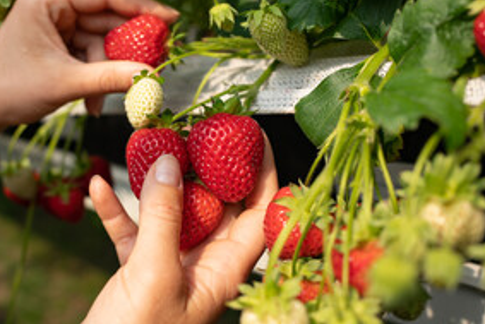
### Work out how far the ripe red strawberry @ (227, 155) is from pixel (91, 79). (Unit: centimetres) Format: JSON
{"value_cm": 12.6}

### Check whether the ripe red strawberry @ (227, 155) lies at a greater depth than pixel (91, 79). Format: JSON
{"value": false}

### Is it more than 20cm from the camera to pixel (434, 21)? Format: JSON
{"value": true}

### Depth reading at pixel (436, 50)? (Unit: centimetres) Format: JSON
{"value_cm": 35.2}

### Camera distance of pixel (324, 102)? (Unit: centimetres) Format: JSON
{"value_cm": 40.5}

